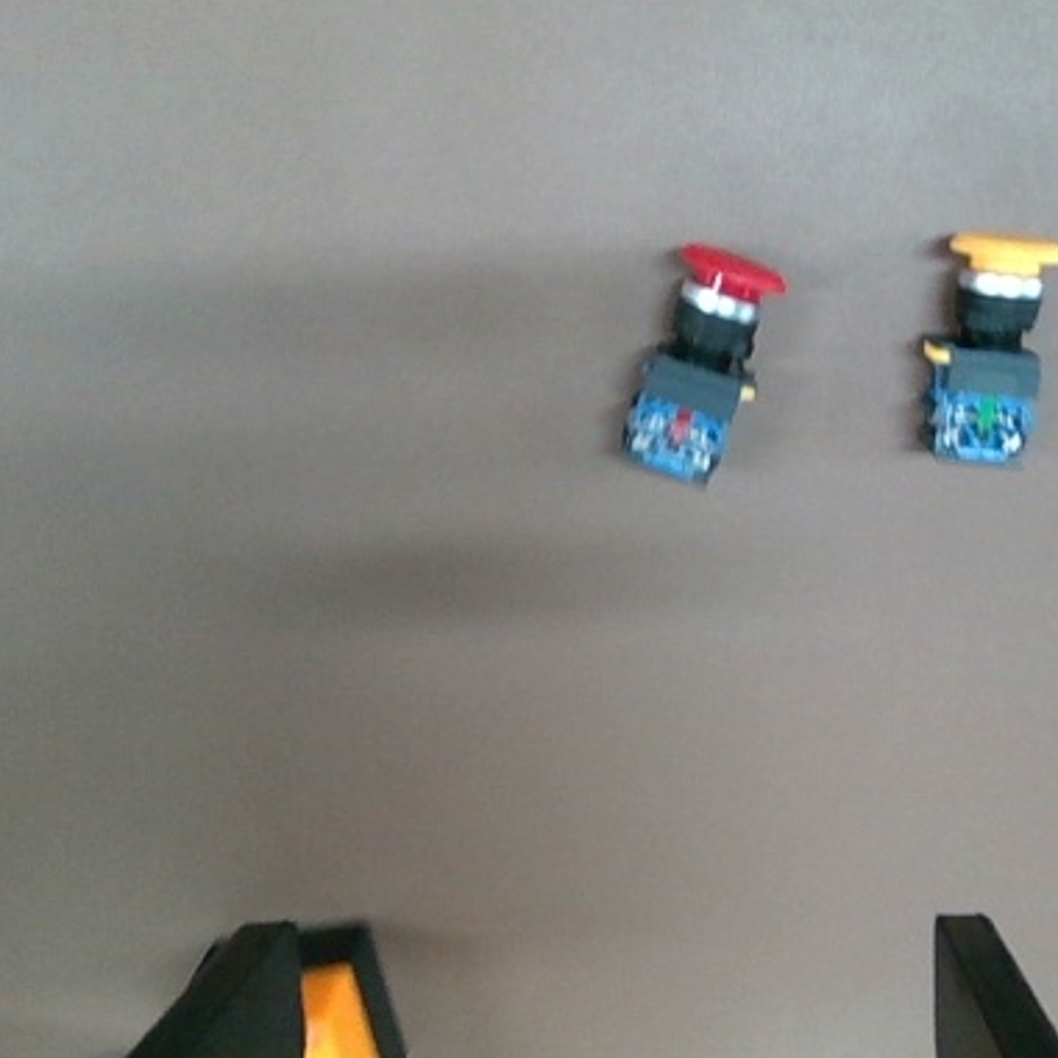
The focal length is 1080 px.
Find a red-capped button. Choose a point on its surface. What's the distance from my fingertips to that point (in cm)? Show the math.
Where the fingertips would meet: at (617, 936), depth ≈ 16.4 cm
Red-capped button: at (716, 268), depth ≈ 36.0 cm
Ahead = object depth - fingertip depth = 36.0 - 16.4 = 19.6 cm
Right of the fingertips ≈ 2.0 cm
Down from the fingertips ≈ -15.2 cm
Total distance = sqrt(ahead^2 + right^2 + down^2) = sqrt(19.6^2 + 2.0^2 + (-15.2)^2) = 24.9 cm
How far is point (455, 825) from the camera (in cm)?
45.1
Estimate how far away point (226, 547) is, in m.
0.412
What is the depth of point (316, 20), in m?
0.357
